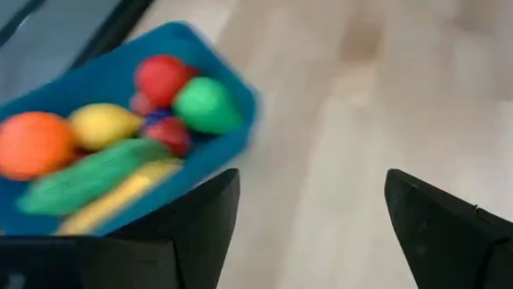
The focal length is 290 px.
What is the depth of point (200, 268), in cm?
7.1
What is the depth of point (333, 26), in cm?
35.7
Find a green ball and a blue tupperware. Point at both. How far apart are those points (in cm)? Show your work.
Green ball: pixel (205, 106), depth ~ 24.9 cm
Blue tupperware: pixel (98, 83), depth ~ 24.5 cm
Gap in the image plane ~ 9.3 cm
Depth gap = 24.9 - 24.5 = 0.4 cm
Distance = sqrt(gap in the image plane**2 + depth gap**2) = sqrt(9.3**2 + 0.4**2) = 9.3 cm
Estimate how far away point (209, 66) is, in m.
0.265
